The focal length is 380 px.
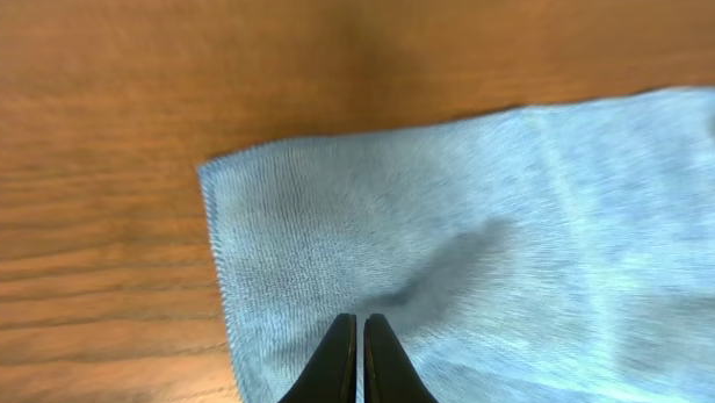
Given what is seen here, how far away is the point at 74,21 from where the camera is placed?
0.569ft

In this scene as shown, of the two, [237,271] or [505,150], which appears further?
[505,150]

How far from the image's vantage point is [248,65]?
0.599 ft

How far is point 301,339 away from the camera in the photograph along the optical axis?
6.68 inches

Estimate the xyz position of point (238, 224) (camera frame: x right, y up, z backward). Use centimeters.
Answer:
(-5.5, -1.1, -17.3)

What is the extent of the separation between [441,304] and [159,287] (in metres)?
0.13

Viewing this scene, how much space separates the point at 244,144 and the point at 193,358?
0.322 ft

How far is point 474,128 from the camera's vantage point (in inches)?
7.66

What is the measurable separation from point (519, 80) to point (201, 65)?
16.4 centimetres

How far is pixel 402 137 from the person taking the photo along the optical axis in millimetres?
189

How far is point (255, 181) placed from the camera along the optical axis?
0.18m

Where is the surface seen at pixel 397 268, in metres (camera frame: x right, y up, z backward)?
(0.019, -0.032, -0.181)

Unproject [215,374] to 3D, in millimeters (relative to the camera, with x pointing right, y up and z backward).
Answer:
(-62, -76, -165)

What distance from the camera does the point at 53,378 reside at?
156mm

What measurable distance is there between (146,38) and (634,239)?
0.884 feet

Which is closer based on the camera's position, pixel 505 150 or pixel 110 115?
pixel 110 115

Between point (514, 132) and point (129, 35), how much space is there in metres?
0.20

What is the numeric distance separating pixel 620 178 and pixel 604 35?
8.3cm

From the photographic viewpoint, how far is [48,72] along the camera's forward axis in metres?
0.17

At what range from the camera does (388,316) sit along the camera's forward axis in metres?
0.17

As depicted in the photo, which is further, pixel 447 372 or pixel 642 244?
pixel 642 244
